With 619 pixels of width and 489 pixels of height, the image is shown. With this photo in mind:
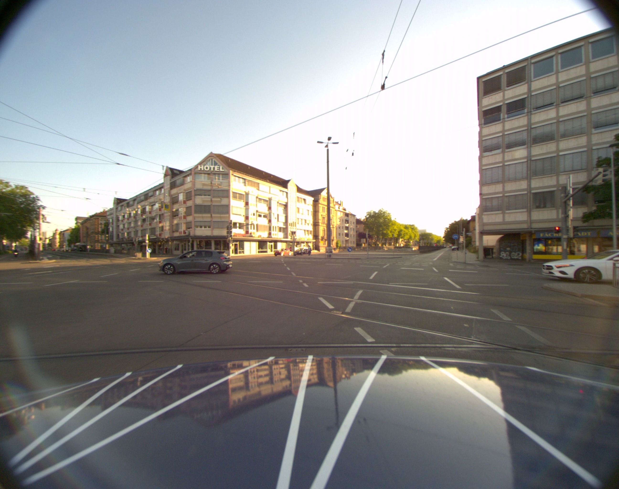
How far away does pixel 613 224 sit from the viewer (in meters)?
14.8

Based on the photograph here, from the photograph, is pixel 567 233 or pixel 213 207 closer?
pixel 567 233

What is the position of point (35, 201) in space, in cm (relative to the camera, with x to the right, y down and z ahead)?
(-8054, -1318, 6373)

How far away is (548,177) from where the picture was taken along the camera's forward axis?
790 inches

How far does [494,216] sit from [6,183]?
10608cm

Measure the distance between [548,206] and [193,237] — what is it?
48.4m

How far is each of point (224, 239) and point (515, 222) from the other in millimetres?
42280

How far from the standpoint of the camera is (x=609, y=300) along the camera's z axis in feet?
20.3

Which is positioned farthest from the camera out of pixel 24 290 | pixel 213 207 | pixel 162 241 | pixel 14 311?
pixel 162 241

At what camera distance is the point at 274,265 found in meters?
18.2

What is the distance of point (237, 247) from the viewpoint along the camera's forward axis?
52.8 m

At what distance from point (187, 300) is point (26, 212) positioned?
92326mm

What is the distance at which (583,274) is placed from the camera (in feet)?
29.5

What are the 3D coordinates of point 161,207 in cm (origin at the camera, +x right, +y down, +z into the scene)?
(-3526, -941, 5138)

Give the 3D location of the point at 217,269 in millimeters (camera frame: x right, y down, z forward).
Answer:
(-5367, 1311, 12569)

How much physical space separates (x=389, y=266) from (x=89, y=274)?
20.0 meters

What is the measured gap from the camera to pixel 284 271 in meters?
14.5

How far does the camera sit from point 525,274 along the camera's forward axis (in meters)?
13.5

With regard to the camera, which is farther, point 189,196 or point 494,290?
point 189,196

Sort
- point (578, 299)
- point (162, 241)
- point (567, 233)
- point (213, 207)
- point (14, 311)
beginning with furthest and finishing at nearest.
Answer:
point (162, 241) > point (213, 207) > point (567, 233) > point (578, 299) > point (14, 311)

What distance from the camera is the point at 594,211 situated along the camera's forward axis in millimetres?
17061

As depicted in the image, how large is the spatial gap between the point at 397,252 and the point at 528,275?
28954 mm

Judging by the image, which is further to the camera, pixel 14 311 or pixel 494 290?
pixel 494 290
